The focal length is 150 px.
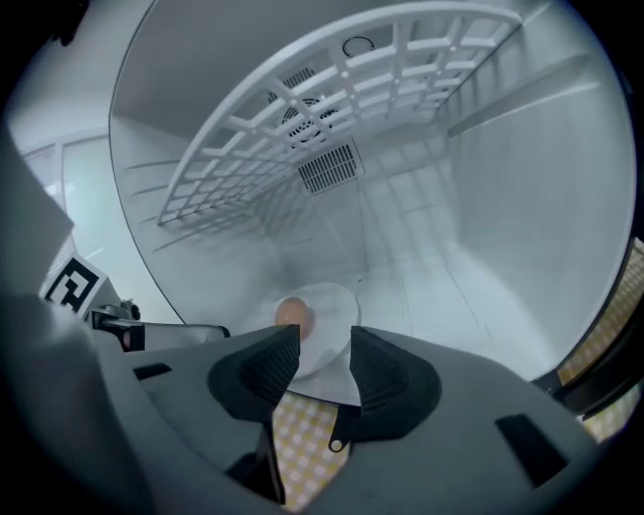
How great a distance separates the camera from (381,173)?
0.20 m

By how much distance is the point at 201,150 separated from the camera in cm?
7.9

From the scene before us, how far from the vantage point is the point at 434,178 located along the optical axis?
0.17m

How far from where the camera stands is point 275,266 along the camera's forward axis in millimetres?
317

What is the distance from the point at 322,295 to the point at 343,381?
11.9 cm

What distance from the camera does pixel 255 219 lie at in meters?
0.29

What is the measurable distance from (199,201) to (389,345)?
25.4 centimetres

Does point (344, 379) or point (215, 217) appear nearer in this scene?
point (344, 379)

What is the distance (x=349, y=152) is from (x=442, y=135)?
0.428 feet

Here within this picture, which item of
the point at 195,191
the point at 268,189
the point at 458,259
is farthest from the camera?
the point at 268,189

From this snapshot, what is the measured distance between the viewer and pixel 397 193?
20.0cm

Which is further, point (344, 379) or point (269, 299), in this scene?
point (269, 299)

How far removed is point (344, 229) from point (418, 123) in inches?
7.62

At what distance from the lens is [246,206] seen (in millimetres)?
281

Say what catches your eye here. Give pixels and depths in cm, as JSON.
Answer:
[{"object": "slatted vent", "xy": [327, 165], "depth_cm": 21.6}]

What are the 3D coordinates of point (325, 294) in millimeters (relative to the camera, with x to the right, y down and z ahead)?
(4, 60, 216)

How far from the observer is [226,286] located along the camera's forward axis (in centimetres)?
21.7

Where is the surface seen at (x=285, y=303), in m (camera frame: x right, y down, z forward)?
(-0.047, 0.063, 0.181)
